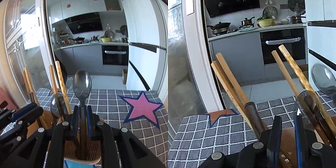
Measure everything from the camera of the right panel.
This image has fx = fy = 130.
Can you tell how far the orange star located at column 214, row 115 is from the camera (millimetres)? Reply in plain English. The range from the camera to the orange star located at column 214, row 115 is 437 millimeters.
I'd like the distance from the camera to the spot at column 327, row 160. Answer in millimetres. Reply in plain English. The spot at column 327, row 160 lies at roughly 55 millimeters from the camera.
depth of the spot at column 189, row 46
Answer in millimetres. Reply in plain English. From the lens, the spot at column 189, row 46 is about 380 millimeters away.
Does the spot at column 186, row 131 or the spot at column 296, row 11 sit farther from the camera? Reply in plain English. Between the spot at column 186, row 131 and the spot at column 296, row 11, the object deeper in the scene is the spot at column 296, row 11.
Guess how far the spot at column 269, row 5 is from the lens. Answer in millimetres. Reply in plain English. Measured from the camera, the spot at column 269, row 5 is 1947 millimeters away.
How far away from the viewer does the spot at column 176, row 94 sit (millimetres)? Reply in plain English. The spot at column 176, row 94 sits 574 millimeters from the camera.
